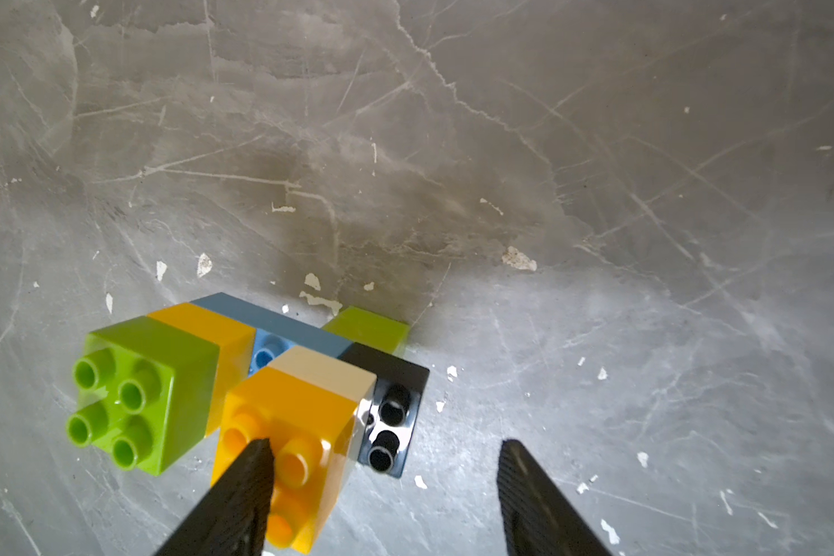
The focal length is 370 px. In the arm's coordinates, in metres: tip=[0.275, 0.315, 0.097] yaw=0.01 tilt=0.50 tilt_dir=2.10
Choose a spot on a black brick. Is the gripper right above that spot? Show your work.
Black brick: at (390, 390)
Spot straight below the gripper: (408, 402)
Offset right in the picture: about -0.007 m
Offset up in the picture: about 0.003 m
Picture right, in the arm's axes = (cos(yaw), sin(yaw)) = (cos(0.01), sin(0.01)) = (1.000, 0.010)
Picture up, in the arm's axes = (-sin(yaw), cos(yaw)) = (-0.010, 1.000)
Move = offset right * picture right + offset up * picture up = -0.007 * (1.000, 0.010) + 0.003 * (-0.010, 1.000) = (-0.007, 0.003) m
New position = tip + move = (0.275, 0.315) + (-0.007, 0.003) = (0.268, 0.318) m
Distance to move = sqrt((-0.007)^2 + 0.003^2) = 0.008 m
Lined up (within 0.02 m)? 0.008 < 0.02, so yes
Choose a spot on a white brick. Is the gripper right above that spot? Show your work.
White brick: at (324, 373)
Spot straight below the gripper: (408, 402)
Offset right in the picture: about -0.023 m
Offset up in the picture: about 0.013 m
Picture right, in the arm's axes = (cos(yaw), sin(yaw)) = (cos(0.01), sin(0.01)) = (1.000, 0.010)
Picture up, in the arm's axes = (-sin(yaw), cos(yaw)) = (-0.010, 1.000)
Move = offset right * picture right + offset up * picture up = -0.023 * (1.000, 0.010) + 0.013 * (-0.010, 1.000) = (-0.023, 0.013) m
New position = tip + move = (0.275, 0.315) + (-0.023, 0.013) = (0.252, 0.328) m
Distance to move = sqrt((-0.023)^2 + 0.013^2) = 0.026 m
Lined up (within 0.02 m)? 0.026 >= 0.02, so no
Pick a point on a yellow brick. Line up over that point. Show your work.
Yellow brick: at (296, 419)
Spot straight below the gripper: (408, 402)
Offset right in the picture: about -0.022 m
Offset up in the picture: about 0.010 m (measured parallel to the ground, though from here the point appears below the landing spot)
Picture right, in the arm's axes = (cos(yaw), sin(yaw)) = (cos(0.01), sin(0.01)) = (1.000, 0.010)
Picture up, in the arm's axes = (-sin(yaw), cos(yaw)) = (-0.010, 1.000)
Move = offset right * picture right + offset up * picture up = -0.022 * (1.000, 0.010) + 0.010 * (-0.010, 1.000) = (-0.022, 0.010) m
New position = tip + move = (0.275, 0.315) + (-0.022, 0.010) = (0.253, 0.325) m
Distance to move = sqrt((-0.022)^2 + 0.010^2) = 0.024 m
Lined up before the move (within 0.02 m)? 0.024 >= 0.02, so no
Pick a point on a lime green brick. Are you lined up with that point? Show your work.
Lime green brick: at (144, 395)
Spot straight below the gripper: (408, 402)
Offset right in the picture: about -0.067 m
Offset up in the picture: about 0.012 m
Picture right, in the arm's axes = (cos(yaw), sin(yaw)) = (cos(0.01), sin(0.01)) = (1.000, 0.010)
Picture up, in the arm's axes = (-sin(yaw), cos(yaw)) = (-0.010, 1.000)
Move = offset right * picture right + offset up * picture up = -0.067 * (1.000, 0.010) + 0.012 * (-0.010, 1.000) = (-0.067, 0.011) m
New position = tip + move = (0.275, 0.315) + (-0.067, 0.011) = (0.208, 0.326) m
Distance to move = sqrt((-0.067)^2 + 0.011^2) = 0.068 m
Lined up (within 0.02 m)? 0.068 >= 0.02, so no
